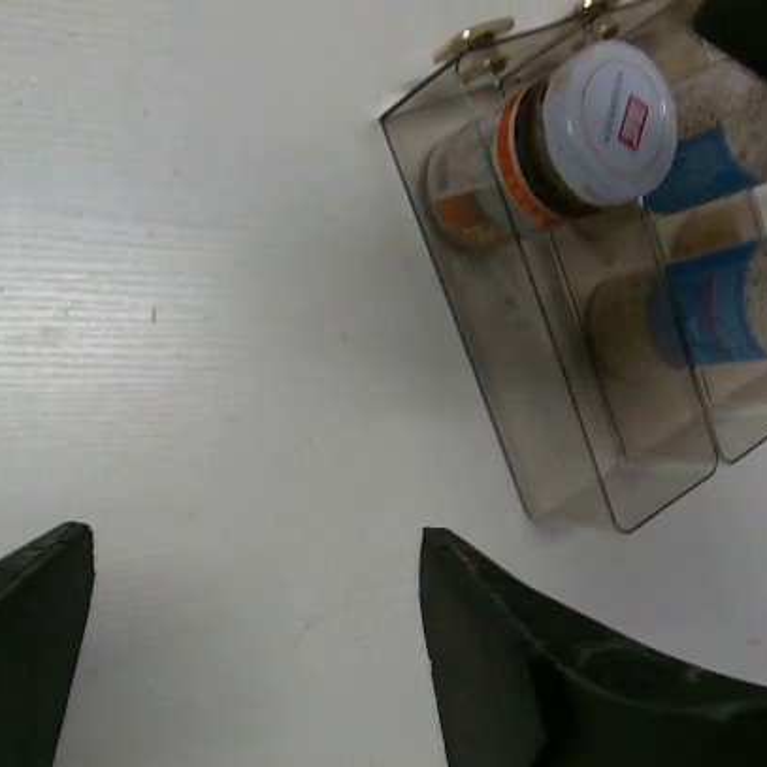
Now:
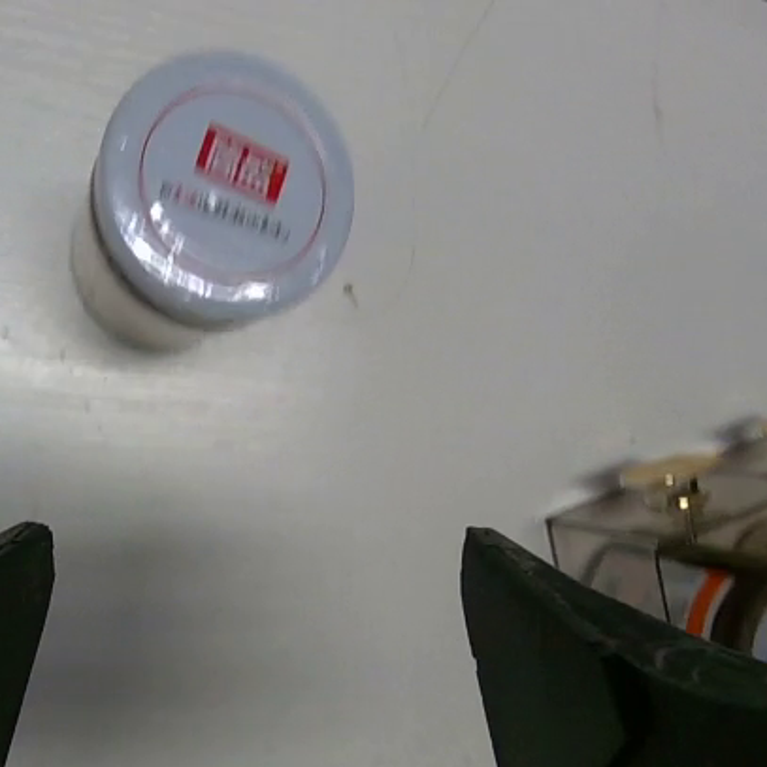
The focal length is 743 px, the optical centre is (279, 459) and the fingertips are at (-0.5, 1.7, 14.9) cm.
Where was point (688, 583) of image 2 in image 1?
[495, 116]
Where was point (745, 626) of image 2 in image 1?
[535, 123]
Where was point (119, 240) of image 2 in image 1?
out of view
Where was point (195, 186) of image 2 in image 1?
out of view
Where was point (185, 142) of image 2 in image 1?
out of view
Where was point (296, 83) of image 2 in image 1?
out of view
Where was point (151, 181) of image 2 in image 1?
out of view
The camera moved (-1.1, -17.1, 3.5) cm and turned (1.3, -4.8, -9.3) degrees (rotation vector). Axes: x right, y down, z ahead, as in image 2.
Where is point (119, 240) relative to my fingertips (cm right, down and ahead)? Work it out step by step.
Match in image 1: out of view, so can't triangulate
Estimated depth ~ 16.6 cm
Right of the camera = (x - centre x) * depth / focal length = (119 - 279) * 16.6 / 743 = -3.6 cm
Down from the camera = (y - centre y) * depth / focal length = (240 - 459) * 16.6 / 743 = -4.9 cm
From the fingertips = (right, down, depth) - fingertips = (-3.6, -4.9, 16.6) - (-0.5, 1.7, 14.9) = (-3.1, -6.6, 1.7) cm
Between the fingers? no
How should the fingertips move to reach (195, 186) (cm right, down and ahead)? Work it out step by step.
Match in image 1: out of view, so can't triangulate
Estimated depth ~ 16.8 cm
Right of the camera = (x - centre x) * depth / focal length = (195 - 279) * 16.8 / 743 = -1.9 cm
Down from the camera = (y - centre y) * depth / focal length = (186 - 459) * 16.8 / 743 = -6.2 cm
From the fingertips = (right, down, depth) - fingertips = (-1.9, -6.2, 16.8) - (-0.5, 1.7, 14.9) = (-1.4, -7.9, 1.9) cm
Between the fingers? no
